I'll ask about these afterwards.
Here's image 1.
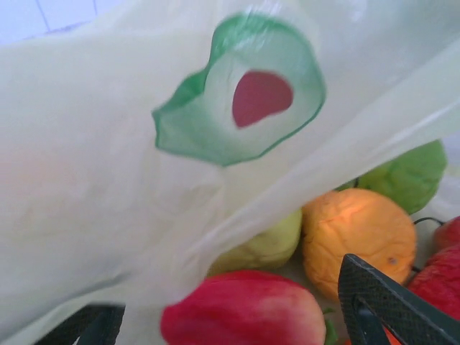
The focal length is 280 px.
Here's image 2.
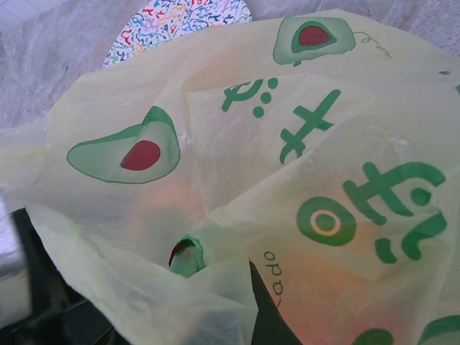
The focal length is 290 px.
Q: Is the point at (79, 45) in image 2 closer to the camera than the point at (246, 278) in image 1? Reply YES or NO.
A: NO
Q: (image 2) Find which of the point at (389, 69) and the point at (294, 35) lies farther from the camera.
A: point at (294, 35)
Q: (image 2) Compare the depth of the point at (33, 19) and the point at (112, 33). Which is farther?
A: point at (33, 19)
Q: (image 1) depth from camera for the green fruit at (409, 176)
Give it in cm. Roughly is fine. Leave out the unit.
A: 17
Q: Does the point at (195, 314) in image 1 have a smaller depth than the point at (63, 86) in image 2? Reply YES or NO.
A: YES
